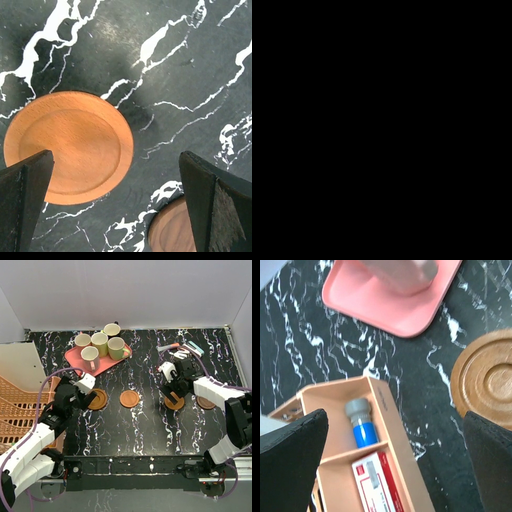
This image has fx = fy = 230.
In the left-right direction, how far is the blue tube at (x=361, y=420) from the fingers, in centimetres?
It's 4.3 cm to the left.
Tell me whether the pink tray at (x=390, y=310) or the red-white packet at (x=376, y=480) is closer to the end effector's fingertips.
The red-white packet is the nearer one.
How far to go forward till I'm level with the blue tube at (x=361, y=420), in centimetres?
It's 6.7 cm.
